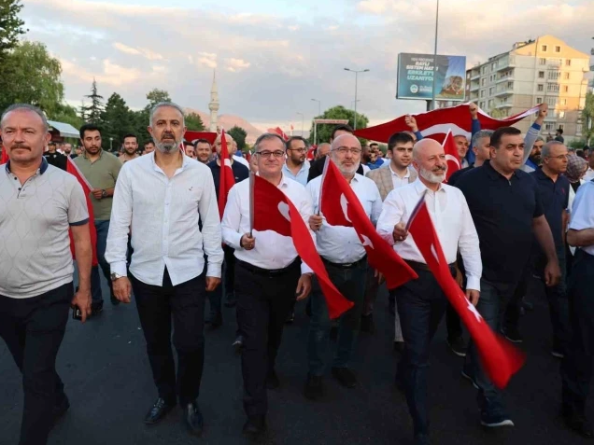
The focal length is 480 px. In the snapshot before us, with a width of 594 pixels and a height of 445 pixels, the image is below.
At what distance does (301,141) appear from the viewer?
6583 millimetres

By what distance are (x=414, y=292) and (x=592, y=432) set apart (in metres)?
1.68

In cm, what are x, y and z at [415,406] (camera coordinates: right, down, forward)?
(79, 123, 326)

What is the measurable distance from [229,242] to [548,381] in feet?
10.4

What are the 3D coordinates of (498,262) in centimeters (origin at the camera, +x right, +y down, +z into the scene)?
(152, 30, 369)

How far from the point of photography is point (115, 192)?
3422 mm

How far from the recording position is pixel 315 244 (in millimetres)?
3811

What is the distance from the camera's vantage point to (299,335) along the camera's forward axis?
5523 millimetres

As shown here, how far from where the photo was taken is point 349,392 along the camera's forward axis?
4.15 metres

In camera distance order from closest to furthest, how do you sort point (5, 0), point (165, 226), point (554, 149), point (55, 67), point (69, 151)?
point (165, 226)
point (554, 149)
point (69, 151)
point (5, 0)
point (55, 67)

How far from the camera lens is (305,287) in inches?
142

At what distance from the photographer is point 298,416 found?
373 cm

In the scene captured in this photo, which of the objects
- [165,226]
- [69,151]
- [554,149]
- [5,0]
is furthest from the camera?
[5,0]

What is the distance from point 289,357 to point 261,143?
2.29 metres

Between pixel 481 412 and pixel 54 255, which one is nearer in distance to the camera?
pixel 54 255

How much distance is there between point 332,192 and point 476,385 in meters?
1.85

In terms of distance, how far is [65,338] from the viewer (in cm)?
514

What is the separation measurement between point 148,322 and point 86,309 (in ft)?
1.50

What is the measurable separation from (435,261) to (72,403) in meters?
3.02

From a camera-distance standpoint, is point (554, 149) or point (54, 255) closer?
point (54, 255)

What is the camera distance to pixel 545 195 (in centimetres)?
524

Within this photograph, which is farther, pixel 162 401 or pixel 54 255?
pixel 162 401

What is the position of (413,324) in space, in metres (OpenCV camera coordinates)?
(0.80, 0.70, 3.35)
